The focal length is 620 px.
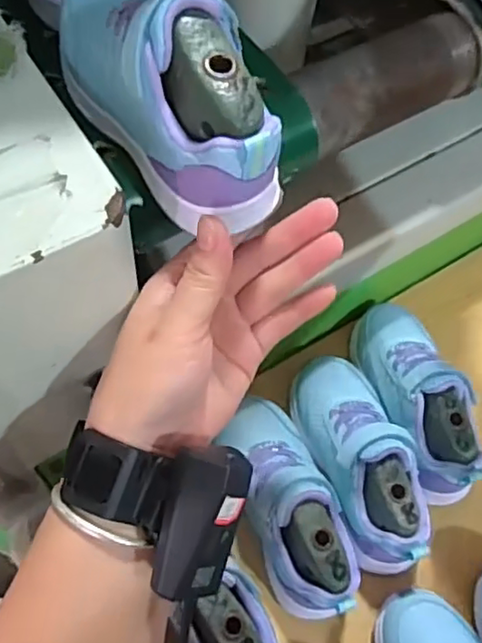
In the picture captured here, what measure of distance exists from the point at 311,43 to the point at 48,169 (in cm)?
36.8

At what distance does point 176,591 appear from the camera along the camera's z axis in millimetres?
284

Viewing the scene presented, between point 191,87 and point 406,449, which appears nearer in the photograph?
point 191,87

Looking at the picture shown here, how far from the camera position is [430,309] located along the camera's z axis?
59.6 centimetres

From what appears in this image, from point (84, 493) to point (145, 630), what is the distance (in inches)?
2.83

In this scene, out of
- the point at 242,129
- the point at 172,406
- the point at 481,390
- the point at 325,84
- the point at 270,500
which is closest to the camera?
the point at 242,129

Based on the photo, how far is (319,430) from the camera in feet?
1.633

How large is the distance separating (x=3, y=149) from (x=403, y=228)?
30.7 centimetres

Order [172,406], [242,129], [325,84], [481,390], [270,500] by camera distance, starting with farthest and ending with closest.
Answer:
[481,390], [270,500], [325,84], [172,406], [242,129]

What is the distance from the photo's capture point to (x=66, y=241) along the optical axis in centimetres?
25.4

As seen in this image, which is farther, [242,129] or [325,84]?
[325,84]

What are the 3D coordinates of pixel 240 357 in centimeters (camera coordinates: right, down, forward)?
(-0.1, 1.9, 33.9)

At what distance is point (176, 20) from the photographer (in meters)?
0.272

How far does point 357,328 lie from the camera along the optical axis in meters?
0.567

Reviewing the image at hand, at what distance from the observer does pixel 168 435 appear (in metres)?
0.306

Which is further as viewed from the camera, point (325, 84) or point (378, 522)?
point (378, 522)

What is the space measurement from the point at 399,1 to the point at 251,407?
367 mm

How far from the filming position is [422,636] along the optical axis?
17.04 inches

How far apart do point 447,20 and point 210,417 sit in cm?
31.2

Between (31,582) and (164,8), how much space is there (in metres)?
0.270

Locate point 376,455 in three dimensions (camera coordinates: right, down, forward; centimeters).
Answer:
(9.5, 9.4, 44.3)

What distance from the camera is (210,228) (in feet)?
0.950

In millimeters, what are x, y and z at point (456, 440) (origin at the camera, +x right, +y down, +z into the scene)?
(158, 88, 465)
